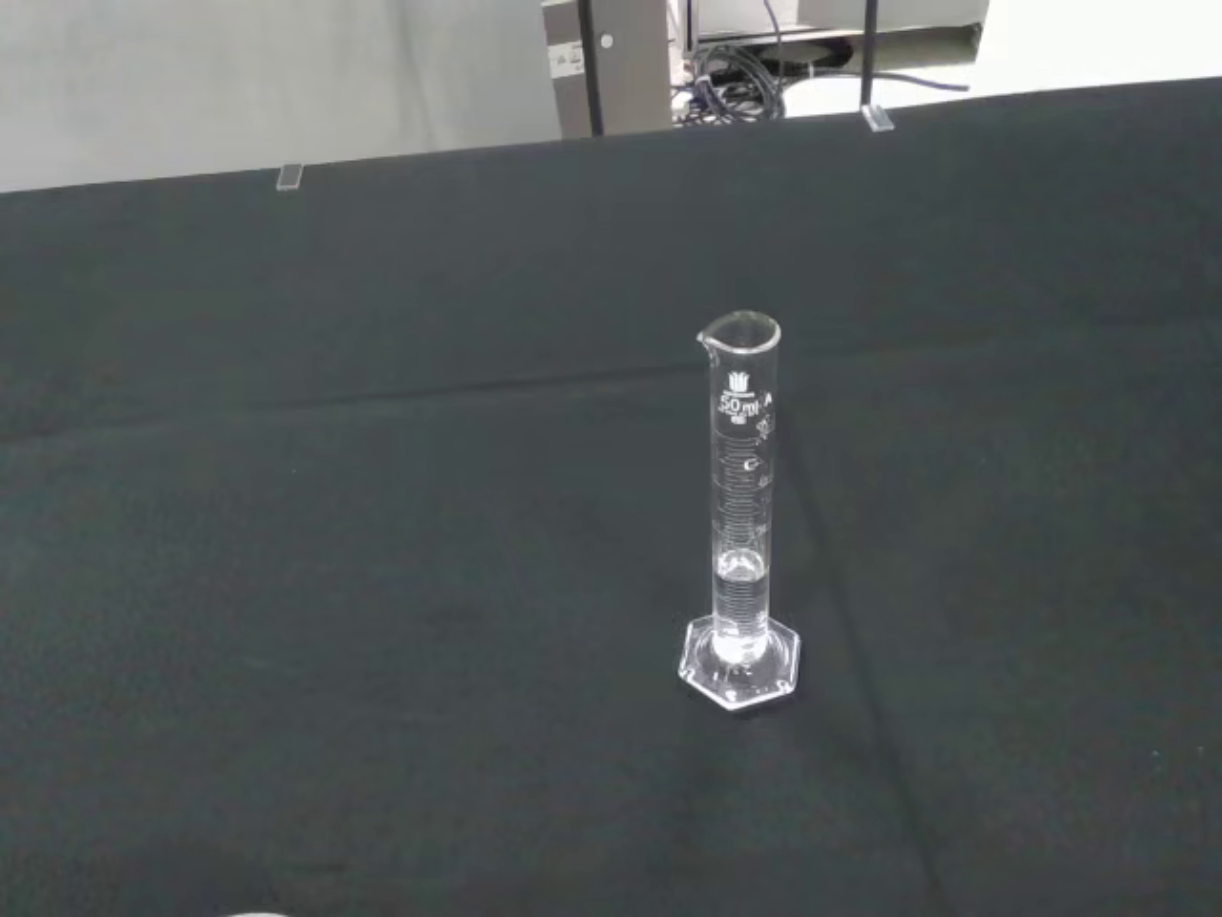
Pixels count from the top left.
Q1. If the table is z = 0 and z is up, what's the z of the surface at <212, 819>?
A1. 0.0 cm.

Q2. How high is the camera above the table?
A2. 45.5 cm.

